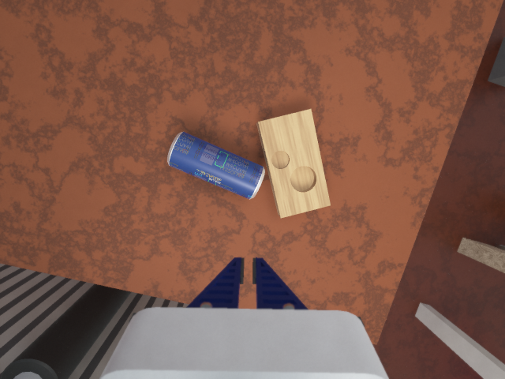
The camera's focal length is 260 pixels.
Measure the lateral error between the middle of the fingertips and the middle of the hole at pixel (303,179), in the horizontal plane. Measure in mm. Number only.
99
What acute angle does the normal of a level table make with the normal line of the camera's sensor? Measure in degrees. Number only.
9
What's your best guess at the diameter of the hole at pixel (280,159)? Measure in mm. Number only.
27
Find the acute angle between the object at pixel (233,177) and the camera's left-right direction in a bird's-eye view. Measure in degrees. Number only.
24
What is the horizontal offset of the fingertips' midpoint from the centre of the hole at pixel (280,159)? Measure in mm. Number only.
81
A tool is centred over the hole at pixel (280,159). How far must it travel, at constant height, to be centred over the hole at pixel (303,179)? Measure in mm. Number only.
46
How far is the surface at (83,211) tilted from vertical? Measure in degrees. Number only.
90
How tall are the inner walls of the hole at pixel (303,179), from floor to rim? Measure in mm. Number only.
13
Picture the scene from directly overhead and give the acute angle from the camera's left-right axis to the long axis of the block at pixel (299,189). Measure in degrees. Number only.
76
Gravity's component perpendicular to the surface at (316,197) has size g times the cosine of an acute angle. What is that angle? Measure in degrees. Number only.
0
